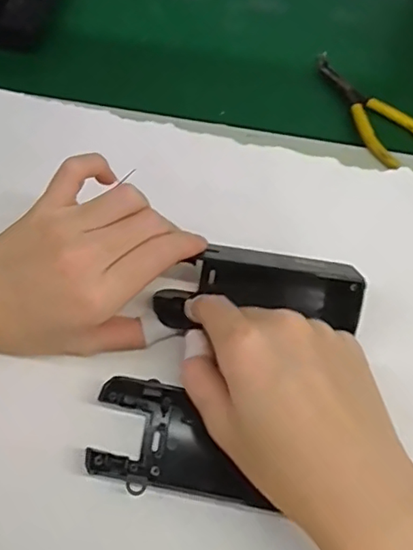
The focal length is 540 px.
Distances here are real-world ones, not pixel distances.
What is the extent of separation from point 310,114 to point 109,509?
0.982ft

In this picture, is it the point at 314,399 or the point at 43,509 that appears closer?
the point at 314,399

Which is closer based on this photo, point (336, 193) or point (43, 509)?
point (43, 509)

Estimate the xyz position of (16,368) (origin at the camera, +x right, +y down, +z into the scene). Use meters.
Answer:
(-0.103, 0.048, 0.301)

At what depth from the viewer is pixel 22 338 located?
269 mm

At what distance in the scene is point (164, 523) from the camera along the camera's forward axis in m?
0.294

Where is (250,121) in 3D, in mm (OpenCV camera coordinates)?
(34, -120, 407)

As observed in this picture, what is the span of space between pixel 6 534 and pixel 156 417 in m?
0.086

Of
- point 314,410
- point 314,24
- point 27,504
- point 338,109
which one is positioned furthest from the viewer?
point 314,24

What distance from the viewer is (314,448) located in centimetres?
22.6

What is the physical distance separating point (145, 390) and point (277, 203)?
0.455 ft

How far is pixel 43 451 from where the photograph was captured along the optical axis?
291mm

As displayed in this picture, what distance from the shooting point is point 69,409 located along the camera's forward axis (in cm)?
29.9

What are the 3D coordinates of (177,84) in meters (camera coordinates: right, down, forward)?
(-0.023, -0.153, 0.411)

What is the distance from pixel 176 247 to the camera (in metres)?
0.273

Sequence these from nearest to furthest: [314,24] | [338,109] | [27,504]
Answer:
[27,504] → [338,109] → [314,24]

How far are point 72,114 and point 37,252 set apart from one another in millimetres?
145

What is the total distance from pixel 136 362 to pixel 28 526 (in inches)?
3.53

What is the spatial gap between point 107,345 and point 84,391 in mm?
28

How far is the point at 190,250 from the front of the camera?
0.923 ft

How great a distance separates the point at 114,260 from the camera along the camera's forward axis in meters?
0.259

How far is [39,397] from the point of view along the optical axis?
0.298 m

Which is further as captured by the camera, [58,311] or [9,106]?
[9,106]
